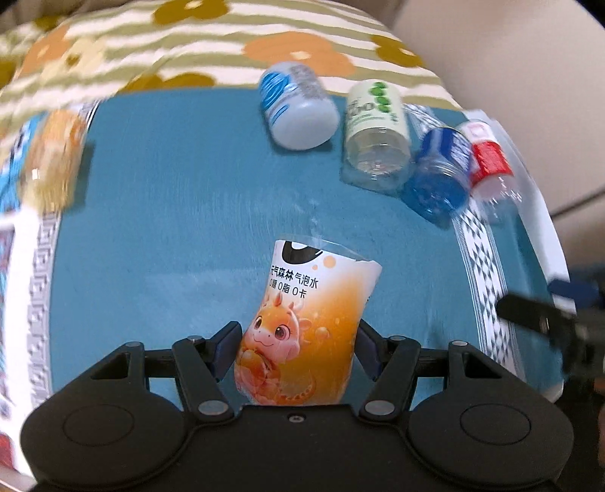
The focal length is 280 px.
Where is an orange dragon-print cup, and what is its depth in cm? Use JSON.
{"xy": [302, 333], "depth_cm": 11.4}
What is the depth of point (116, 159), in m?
0.21
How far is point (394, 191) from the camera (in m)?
0.26
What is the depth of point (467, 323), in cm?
23.7
